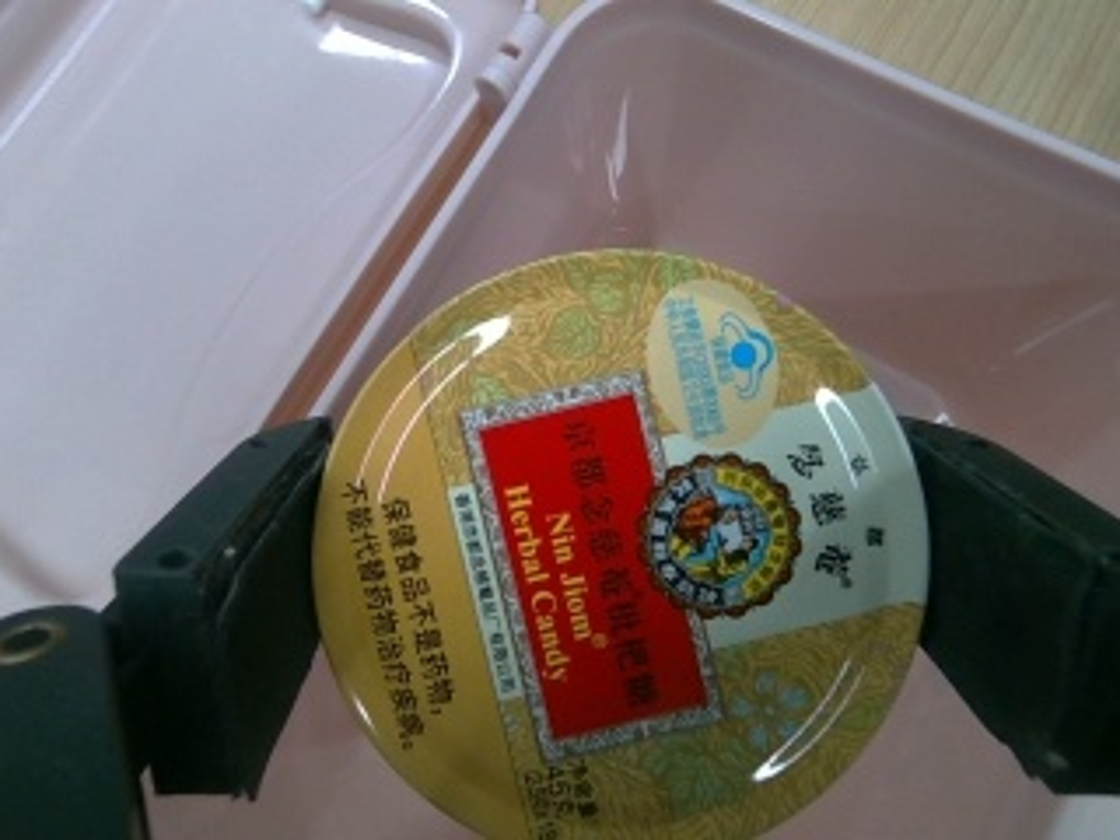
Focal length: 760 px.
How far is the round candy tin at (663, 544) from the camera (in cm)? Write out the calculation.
Actual span ≈ 6.5 cm
Endpoints: (316, 544), (925, 544)
Apparent span = 925 - 316 = 609 px
Distance from the camera = focal length * actual span / apparent span = 760 * 6.5 / 609 = 8.1 cm
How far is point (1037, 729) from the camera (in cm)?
7.1
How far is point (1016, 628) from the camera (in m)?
0.073
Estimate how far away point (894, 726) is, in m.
0.249
